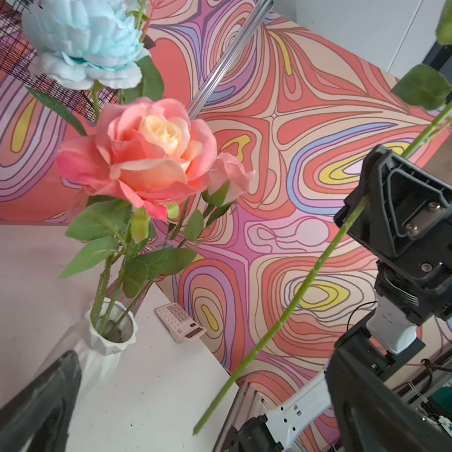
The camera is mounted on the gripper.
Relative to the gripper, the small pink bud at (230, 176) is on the right.
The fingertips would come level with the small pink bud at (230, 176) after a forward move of 21.7 centimetres.
